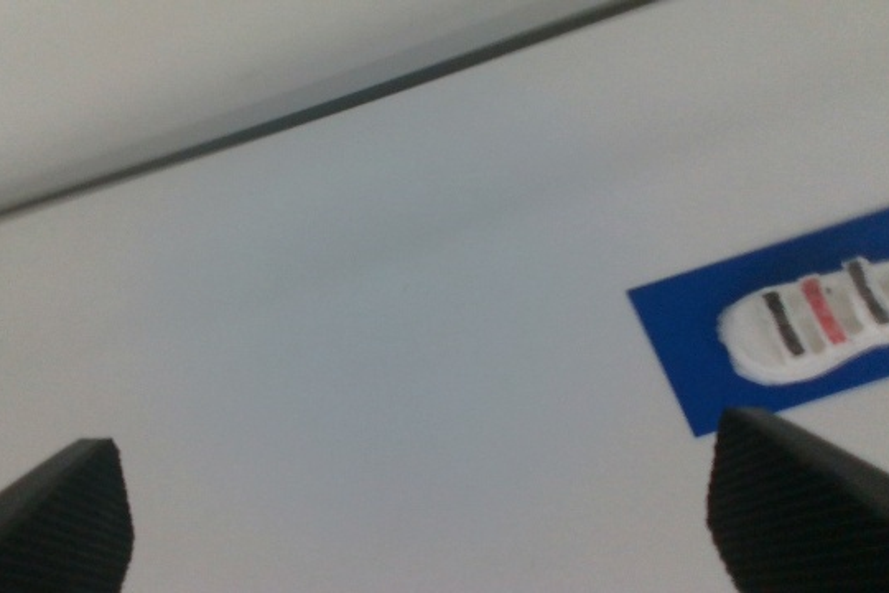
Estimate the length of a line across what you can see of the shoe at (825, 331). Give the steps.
Actual size ≈ 5.7 cm
Endpoints: (807, 275), (837, 366)
Size in pixels = √((837 - 807)² + (366 - 275)²) = 96 px
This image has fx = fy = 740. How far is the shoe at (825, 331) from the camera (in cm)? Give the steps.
Distance = focal length · actual size / size in pixels = 740 · 5.7 / 96 = 43.9 cm
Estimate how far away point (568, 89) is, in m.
0.57
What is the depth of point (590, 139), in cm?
54.7
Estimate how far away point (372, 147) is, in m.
0.56
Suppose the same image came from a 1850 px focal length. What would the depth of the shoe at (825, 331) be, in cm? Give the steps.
Distance = focal length · actual size / size in pixels = 1850 · 5.7 / 96 = 109.8 cm
